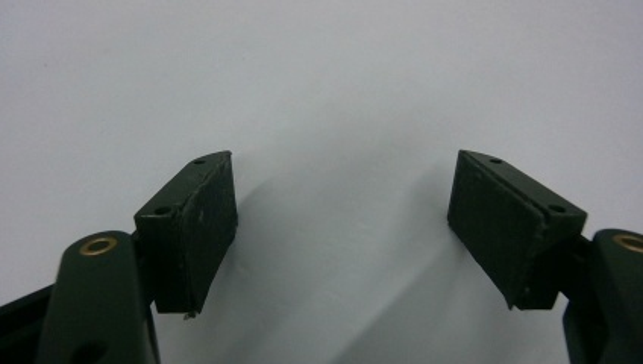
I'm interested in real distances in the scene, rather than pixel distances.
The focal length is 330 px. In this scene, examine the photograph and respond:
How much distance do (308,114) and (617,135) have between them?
0.466 feet

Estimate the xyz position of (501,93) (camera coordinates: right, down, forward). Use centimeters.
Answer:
(8.6, -4.3, 15.8)

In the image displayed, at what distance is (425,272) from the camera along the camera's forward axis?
5.27 inches

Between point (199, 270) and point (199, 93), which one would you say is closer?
point (199, 270)

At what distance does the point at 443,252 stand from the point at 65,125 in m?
0.178

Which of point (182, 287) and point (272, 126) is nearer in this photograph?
point (182, 287)

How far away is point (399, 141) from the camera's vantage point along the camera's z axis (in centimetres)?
15.1

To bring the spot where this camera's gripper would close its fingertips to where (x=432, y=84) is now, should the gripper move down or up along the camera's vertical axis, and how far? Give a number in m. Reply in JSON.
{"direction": "up", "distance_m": 0.043}

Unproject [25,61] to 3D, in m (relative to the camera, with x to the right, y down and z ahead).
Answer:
(-0.145, -0.059, 0.159)

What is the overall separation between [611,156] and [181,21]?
0.705ft

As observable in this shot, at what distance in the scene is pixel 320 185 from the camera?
0.473ft

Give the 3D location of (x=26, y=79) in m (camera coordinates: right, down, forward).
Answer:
(-0.141, -0.049, 0.157)

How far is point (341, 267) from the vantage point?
134 mm

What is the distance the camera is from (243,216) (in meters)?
0.140

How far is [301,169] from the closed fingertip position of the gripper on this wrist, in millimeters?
41

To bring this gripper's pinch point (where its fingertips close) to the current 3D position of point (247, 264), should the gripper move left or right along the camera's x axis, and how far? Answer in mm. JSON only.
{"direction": "left", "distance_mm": 35}

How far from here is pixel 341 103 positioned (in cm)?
15.6

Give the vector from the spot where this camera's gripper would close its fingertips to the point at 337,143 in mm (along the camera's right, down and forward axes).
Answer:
(2, -13, 42)

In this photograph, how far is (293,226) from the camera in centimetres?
13.9

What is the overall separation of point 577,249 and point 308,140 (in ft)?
0.345

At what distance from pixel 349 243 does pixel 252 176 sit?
51mm

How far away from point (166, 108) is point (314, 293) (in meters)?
0.108

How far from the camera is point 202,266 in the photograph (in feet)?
0.275

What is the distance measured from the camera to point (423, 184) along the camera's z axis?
145 mm

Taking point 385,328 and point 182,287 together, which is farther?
point 385,328
